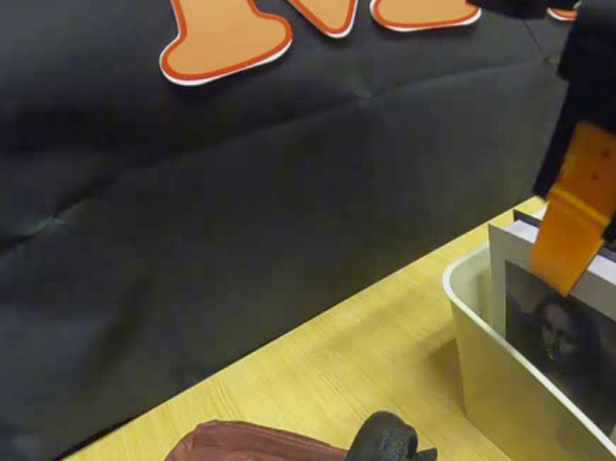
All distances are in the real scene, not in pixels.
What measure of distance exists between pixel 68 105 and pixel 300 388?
451 mm

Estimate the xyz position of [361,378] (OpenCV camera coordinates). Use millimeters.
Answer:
(68, 203, 522)

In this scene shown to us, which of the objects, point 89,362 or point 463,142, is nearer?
point 89,362

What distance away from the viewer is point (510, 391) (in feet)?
1.040

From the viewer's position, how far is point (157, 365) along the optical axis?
1.745 feet

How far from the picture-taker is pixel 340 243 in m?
0.574

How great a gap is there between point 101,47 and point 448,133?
40.9 centimetres

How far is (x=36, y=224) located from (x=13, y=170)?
67mm

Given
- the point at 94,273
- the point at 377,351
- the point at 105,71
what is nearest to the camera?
the point at 105,71

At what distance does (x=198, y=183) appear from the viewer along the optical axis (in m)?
0.439

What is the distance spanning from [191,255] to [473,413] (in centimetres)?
35.7

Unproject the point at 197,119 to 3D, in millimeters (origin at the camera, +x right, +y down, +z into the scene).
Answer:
(-98, -121, 401)

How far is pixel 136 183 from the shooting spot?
0.407 m

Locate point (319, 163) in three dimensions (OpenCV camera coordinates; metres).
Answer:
(0.013, -0.085, 0.493)

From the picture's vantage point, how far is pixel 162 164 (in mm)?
411

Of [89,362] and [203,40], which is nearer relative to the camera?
[203,40]

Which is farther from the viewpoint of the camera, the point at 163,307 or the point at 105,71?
the point at 163,307

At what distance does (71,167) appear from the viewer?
1.199 feet

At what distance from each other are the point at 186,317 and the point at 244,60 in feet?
1.105

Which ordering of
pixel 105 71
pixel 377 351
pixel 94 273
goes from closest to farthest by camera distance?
pixel 105 71, pixel 94 273, pixel 377 351

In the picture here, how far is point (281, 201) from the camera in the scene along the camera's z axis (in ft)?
1.637

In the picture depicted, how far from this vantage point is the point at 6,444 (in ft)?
1.481

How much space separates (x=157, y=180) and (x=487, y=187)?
468 millimetres
